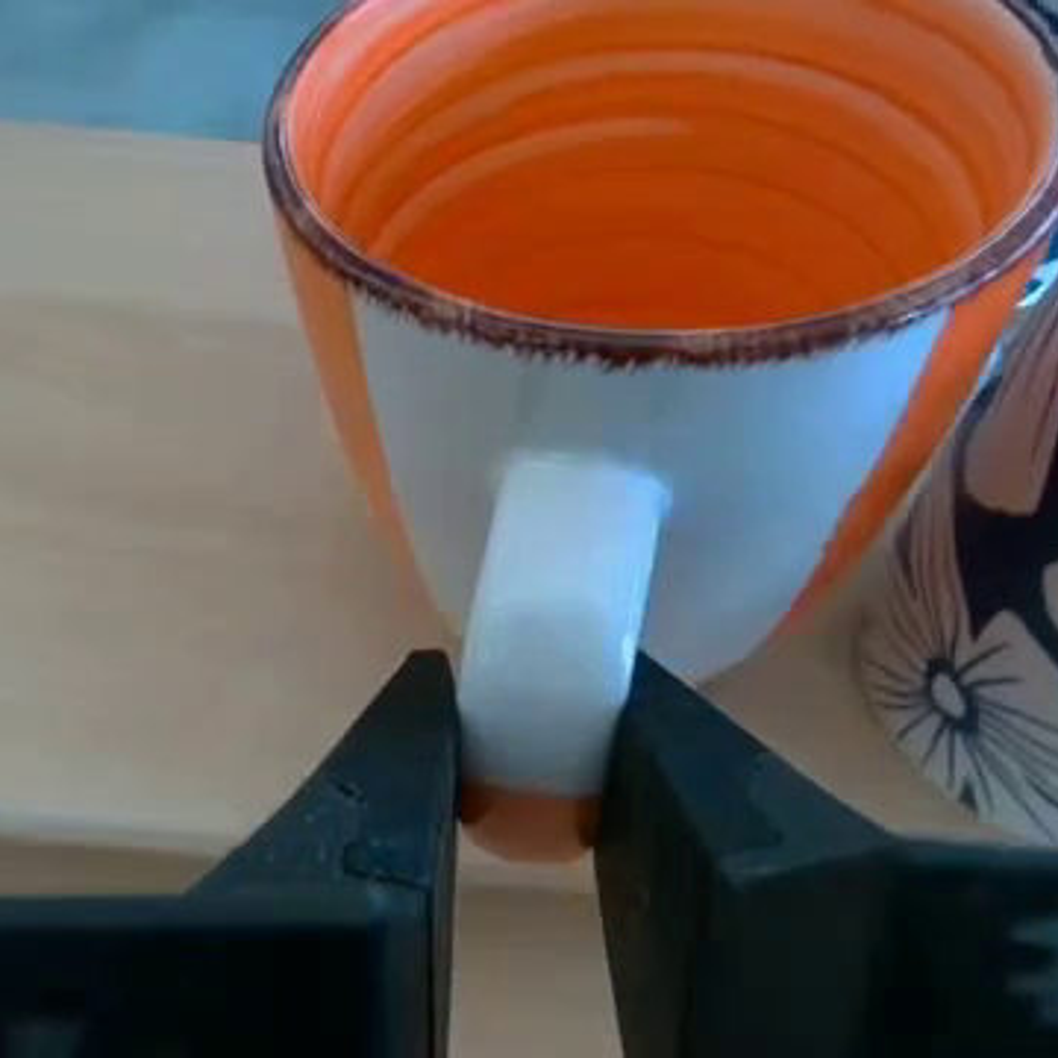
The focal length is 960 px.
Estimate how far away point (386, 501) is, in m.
0.122
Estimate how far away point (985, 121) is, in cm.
11.2
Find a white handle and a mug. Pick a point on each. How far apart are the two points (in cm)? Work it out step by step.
White handle: at (553, 621), depth ≈ 9.0 cm
Mug: at (665, 218), depth ≈ 14.8 cm
Difference in the image plane ≈ 6.2 cm
Depth difference = 14.8 − 9.0 = 5.8 cm
Total distance = √(difference in the image plane² + depth difference²) = √(6.2² + 5.8²) = 8.5 cm
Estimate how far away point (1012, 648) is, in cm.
13.8
